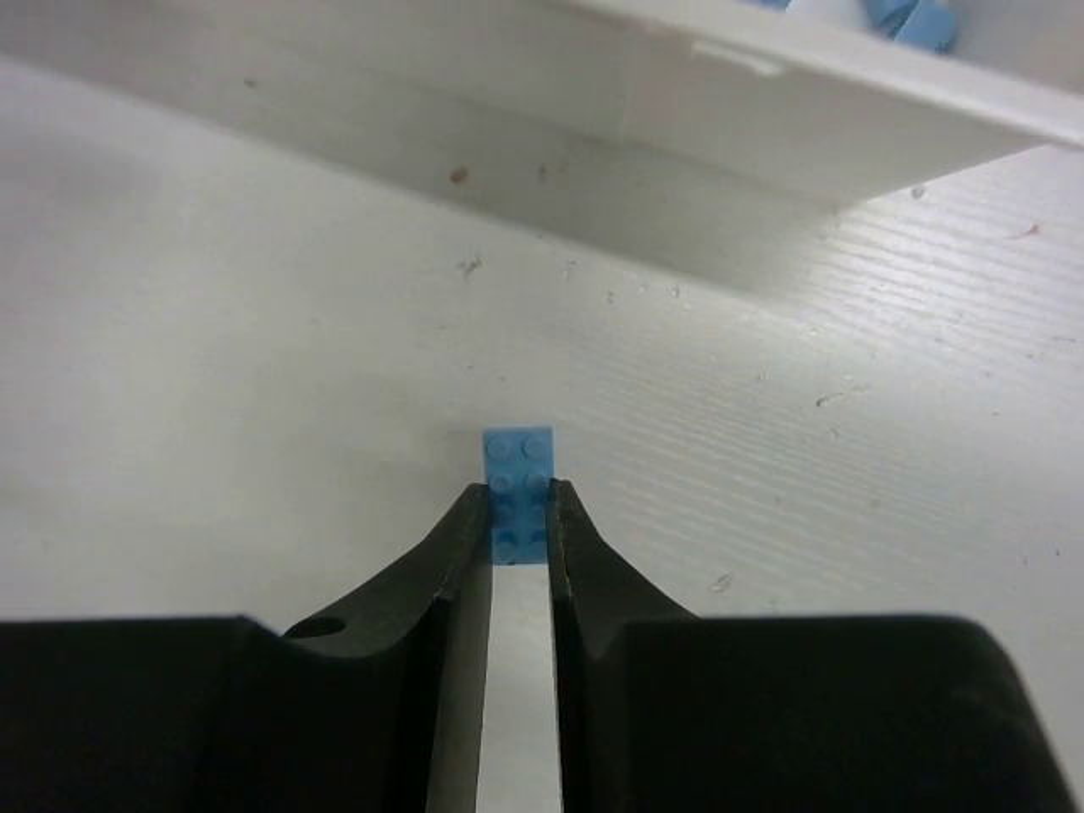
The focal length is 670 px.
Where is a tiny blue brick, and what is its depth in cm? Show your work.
Pixel: (517, 456)
Edge pixels: (518, 429), (518, 563)
Span in pixels = 563 - 429 = 134 px
True span ~ 3.0 cm
Depth = focal length * true span / span in pixels = 670 * 3.0 / 134 = 15.0 cm
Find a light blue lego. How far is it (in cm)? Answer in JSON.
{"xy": [935, 29], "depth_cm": 16.0}
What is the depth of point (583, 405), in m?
0.198
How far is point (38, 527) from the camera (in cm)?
22.1
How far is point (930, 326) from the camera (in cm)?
18.6
